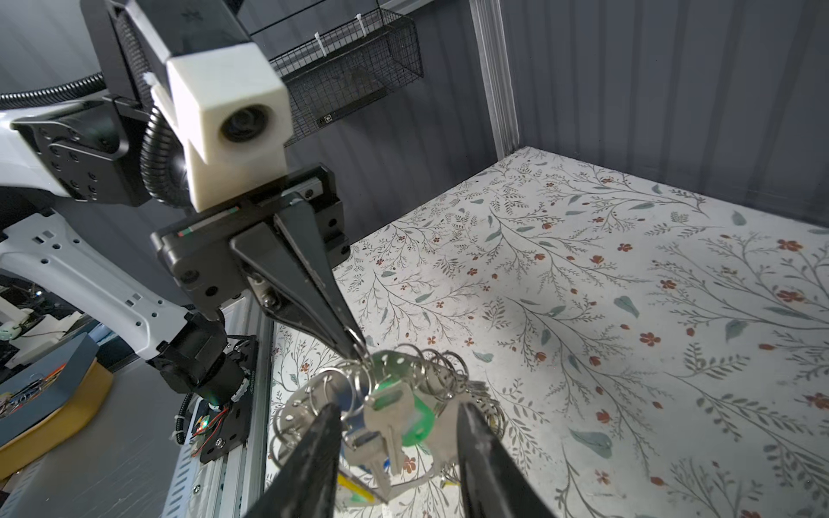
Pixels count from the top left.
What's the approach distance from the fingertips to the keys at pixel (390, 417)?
0.025 m.
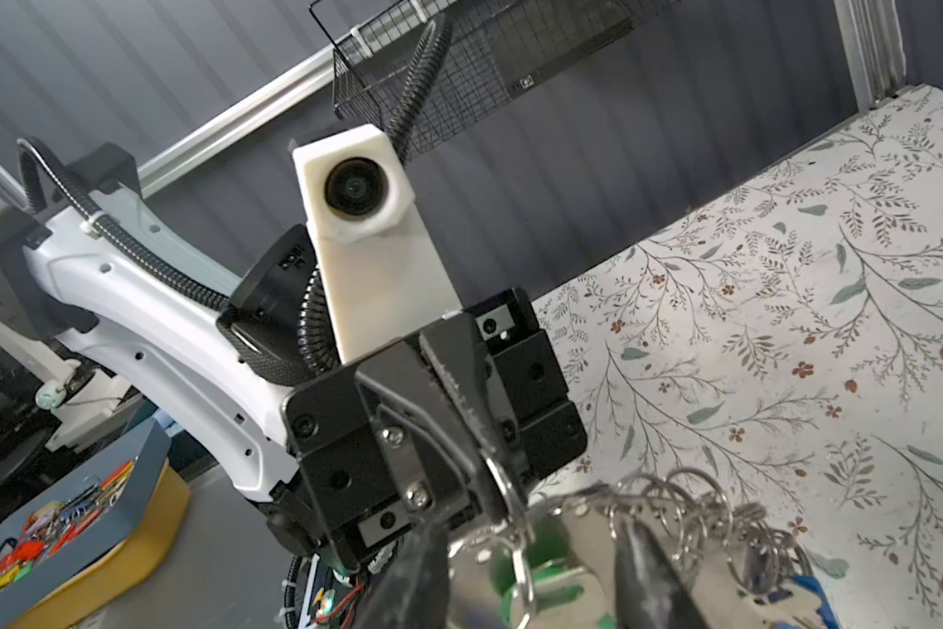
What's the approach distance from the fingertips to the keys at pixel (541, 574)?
0.020 m.
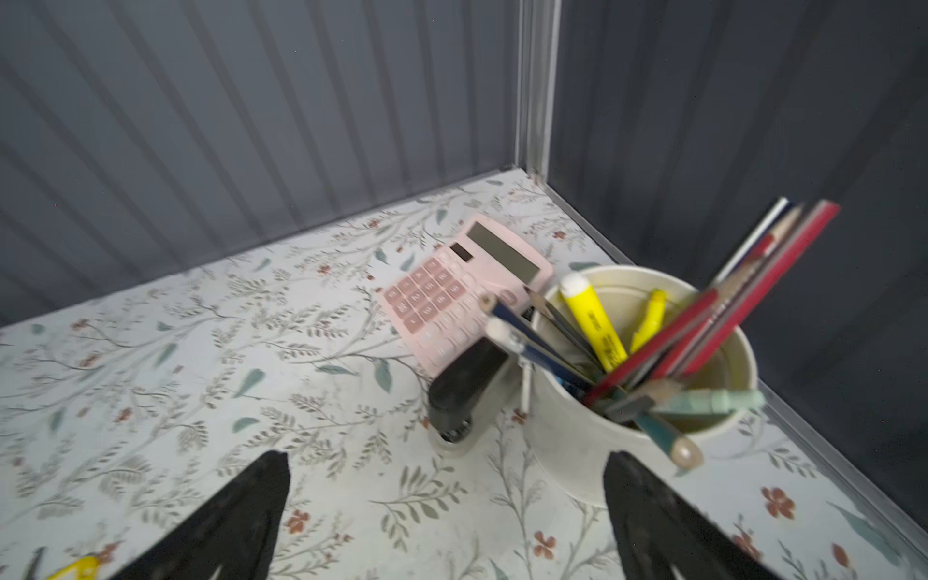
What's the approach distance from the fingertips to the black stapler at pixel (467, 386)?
0.103 m.
